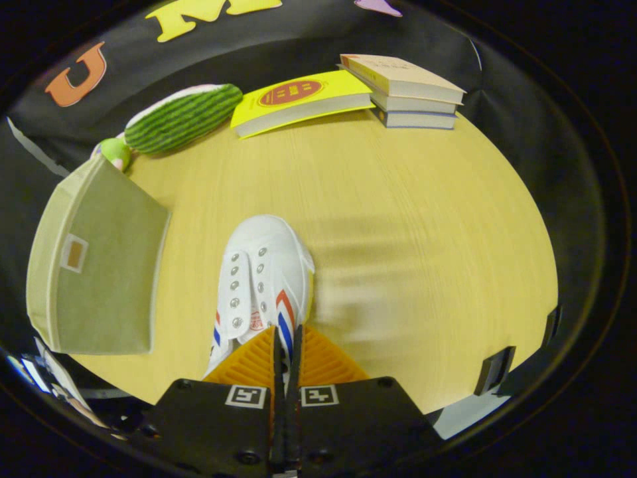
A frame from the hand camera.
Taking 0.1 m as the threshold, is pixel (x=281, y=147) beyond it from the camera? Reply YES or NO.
YES
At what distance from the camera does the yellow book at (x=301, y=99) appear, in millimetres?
It's roughly 309 mm from the lens.
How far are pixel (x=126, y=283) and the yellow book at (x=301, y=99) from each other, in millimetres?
The distance is about 437 mm.
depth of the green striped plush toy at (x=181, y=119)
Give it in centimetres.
The camera is 29 cm from the green striped plush toy at (x=181, y=119).
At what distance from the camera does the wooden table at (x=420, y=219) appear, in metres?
It's about 0.25 m away.
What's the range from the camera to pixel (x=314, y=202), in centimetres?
Somewhere near 27 cm.
